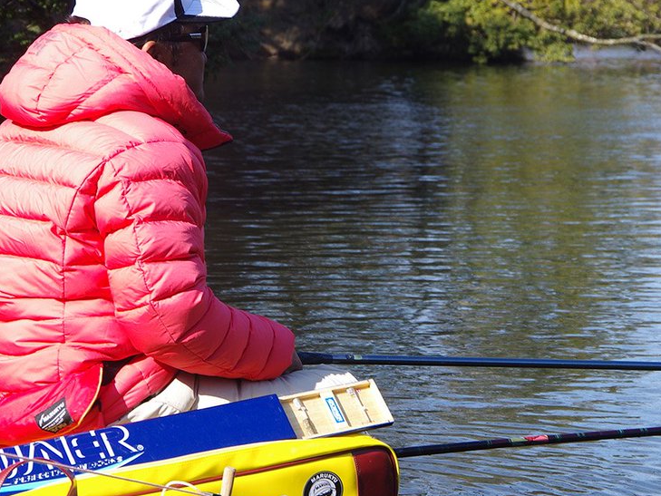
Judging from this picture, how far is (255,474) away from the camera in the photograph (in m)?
7.84

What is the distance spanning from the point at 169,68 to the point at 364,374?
26.9 ft

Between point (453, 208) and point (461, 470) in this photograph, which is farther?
point (453, 208)

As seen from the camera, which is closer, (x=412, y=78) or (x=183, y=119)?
(x=183, y=119)

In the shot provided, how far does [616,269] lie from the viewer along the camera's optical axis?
22.7 meters

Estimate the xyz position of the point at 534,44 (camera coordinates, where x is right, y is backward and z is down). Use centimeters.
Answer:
(549, -7955, -546)

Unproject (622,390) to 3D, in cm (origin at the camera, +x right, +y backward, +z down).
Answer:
(154, -1567, 75)

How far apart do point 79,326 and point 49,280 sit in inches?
6.1

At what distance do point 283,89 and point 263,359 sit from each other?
55794 mm

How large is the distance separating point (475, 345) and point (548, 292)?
3450 millimetres

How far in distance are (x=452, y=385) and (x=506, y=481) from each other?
10.7 ft

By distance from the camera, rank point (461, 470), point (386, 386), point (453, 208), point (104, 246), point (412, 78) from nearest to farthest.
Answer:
point (104, 246) < point (461, 470) < point (386, 386) < point (453, 208) < point (412, 78)

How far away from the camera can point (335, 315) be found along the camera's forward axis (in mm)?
19283

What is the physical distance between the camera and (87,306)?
25.0 feet

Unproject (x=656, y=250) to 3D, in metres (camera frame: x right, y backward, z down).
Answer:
(2.69, -24.45, 0.02)

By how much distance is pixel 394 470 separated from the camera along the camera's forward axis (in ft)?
26.5

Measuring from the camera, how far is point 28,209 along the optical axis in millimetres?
7589

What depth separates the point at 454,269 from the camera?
75.2ft

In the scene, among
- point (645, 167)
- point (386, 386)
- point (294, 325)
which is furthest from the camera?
point (645, 167)

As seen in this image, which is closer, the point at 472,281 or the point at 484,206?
the point at 472,281

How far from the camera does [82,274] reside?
755cm

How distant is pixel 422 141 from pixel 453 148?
69.8 inches

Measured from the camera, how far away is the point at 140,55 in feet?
25.5
